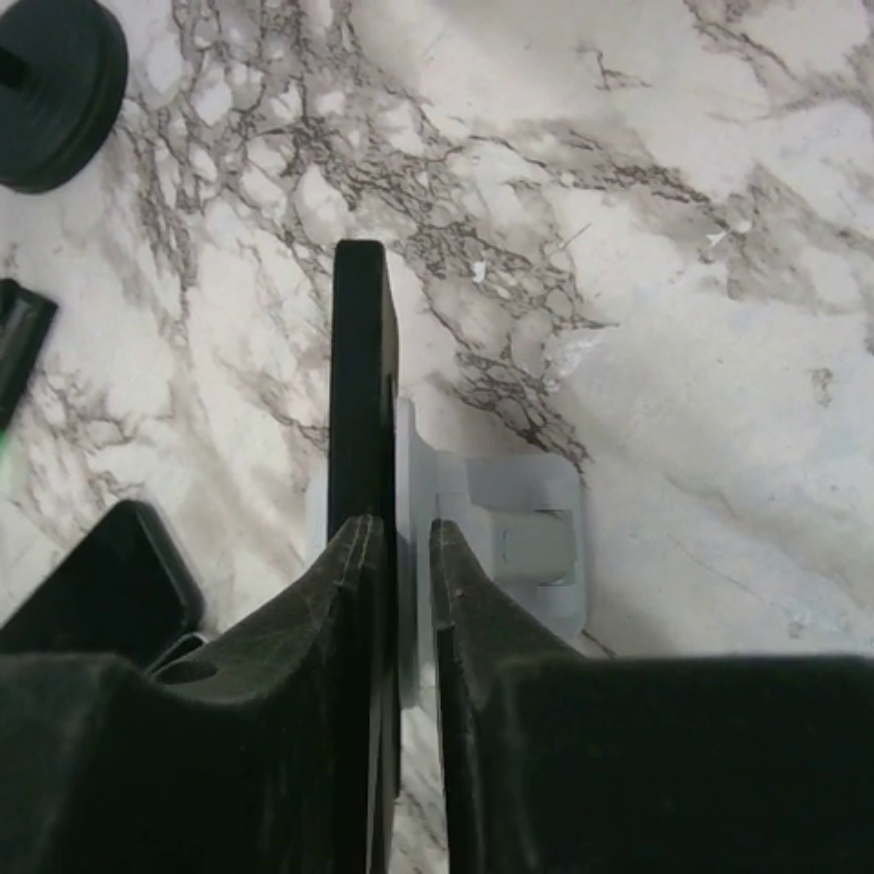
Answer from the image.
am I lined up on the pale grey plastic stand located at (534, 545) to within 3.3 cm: Nope.
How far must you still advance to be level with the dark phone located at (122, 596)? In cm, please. 7.3
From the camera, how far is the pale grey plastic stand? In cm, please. 21.0
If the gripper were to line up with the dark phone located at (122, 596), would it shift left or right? left
